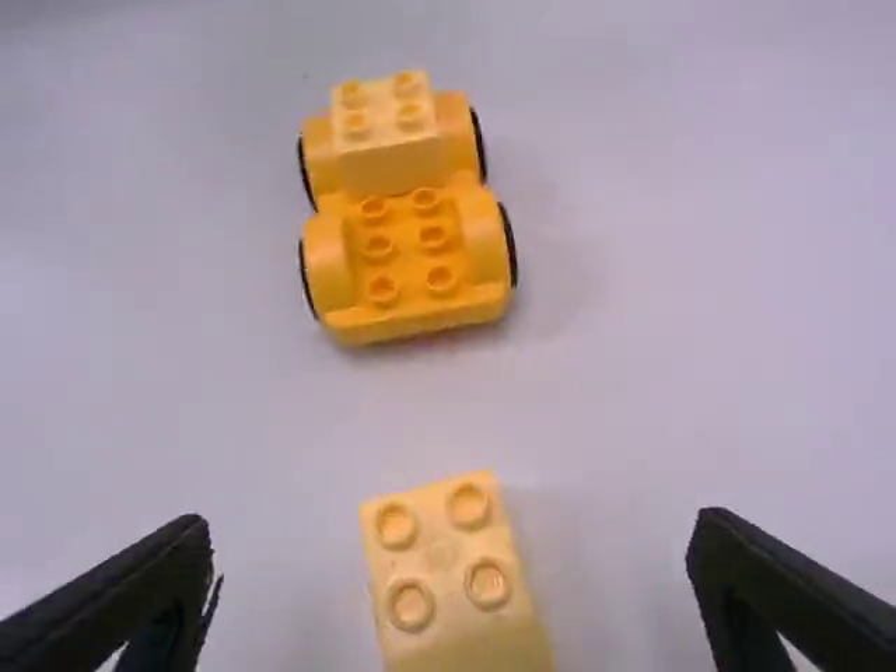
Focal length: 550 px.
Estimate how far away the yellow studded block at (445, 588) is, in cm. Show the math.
True span ≈ 3.0 cm
Endpoints: (374, 607), (521, 569)
Span in the image = √((521 − 374)² + (607 − 569)²) = 152 px
Distance = focal length × true span ÷ span in the image = 550 × 3.0 ÷ 152 = 10.9 cm
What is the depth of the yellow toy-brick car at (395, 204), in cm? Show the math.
True span ≈ 5.2 cm
Endpoints: (308, 221), (485, 188)
Span in the image = √((485 − 308)² + (221 − 188)²) = 180 px
Distance = focal length × true span ÷ span in the image = 550 × 5.2 ÷ 180 = 15.9 cm
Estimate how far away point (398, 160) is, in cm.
16.4
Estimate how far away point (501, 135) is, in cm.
21.7
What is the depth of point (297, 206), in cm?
20.5
